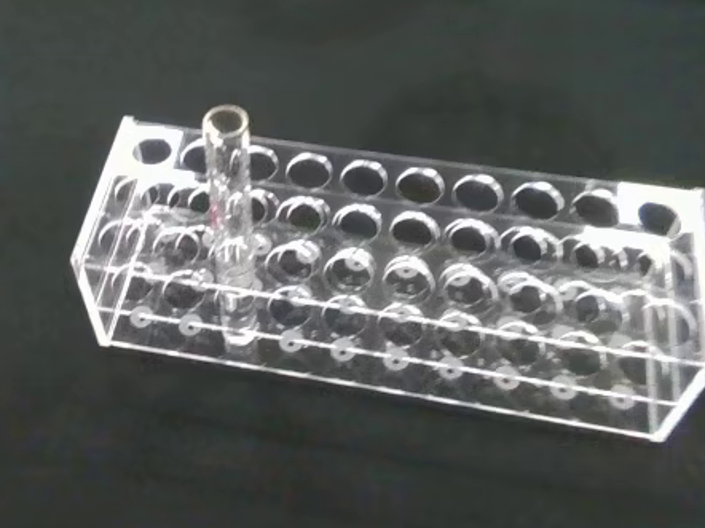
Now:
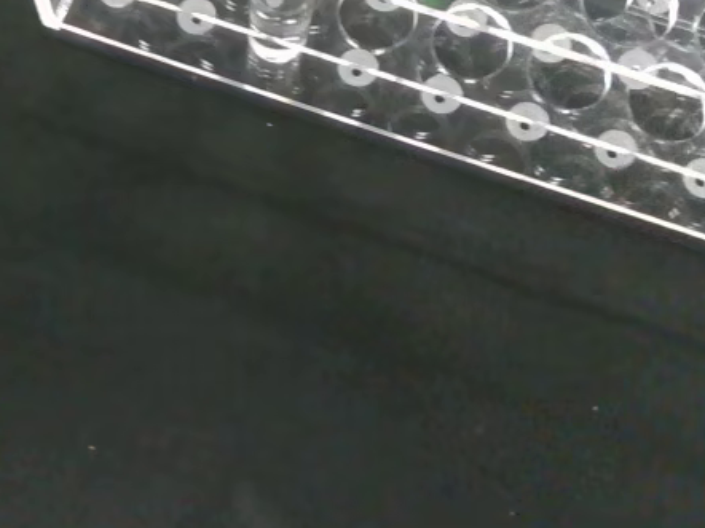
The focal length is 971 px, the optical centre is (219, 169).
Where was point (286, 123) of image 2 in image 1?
[257, 382]
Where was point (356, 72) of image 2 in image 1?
[290, 343]
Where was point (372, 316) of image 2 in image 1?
[323, 493]
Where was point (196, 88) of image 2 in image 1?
[198, 368]
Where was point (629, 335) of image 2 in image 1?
[482, 482]
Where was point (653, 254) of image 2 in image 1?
[489, 429]
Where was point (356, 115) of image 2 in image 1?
[296, 370]
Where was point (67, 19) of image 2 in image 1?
[114, 338]
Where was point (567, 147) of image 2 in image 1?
[424, 371]
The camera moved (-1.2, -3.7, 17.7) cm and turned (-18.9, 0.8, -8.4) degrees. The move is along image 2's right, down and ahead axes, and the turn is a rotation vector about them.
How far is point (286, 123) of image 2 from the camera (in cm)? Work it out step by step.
Match in image 1: (257, 382)
Lens distortion: small
Corrected for the turn = (257, 382) rotated by (18.9, -0.8, 8.4) degrees = (235, 61)
Parallax in y = 61 - 123 = -62 px
Pixels from centre = 61 - 169 = -108 px
Depth = (focal length * move down - pixels from centre * move ahead) / parallax = (971 * (-3.7) - (-108) * 17.7) / (-62) = (-3592.7 - (-1911.6)) / (-62) = -1681.1 / (-62) = 27.1 cm
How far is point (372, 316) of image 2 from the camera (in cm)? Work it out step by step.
Match in image 1: (323, 493)
Lens distortion: small
Corrected for the turn = (323, 493) rotated by (18.9, -0.8, 8.4) degrees = (281, 172)
Parallax in y = 172 - 316 = -144 px
Pixels from centre = 172 - 169 = 3 px
Depth = (focal length * move down - pixels from centre * move ahead) / parallax = (971 * (-3.7) - 3 * 17.7) / (-144) = (-3592.7 - 53.1) / (-144) = -3645.8 / (-144) = 25.3 cm
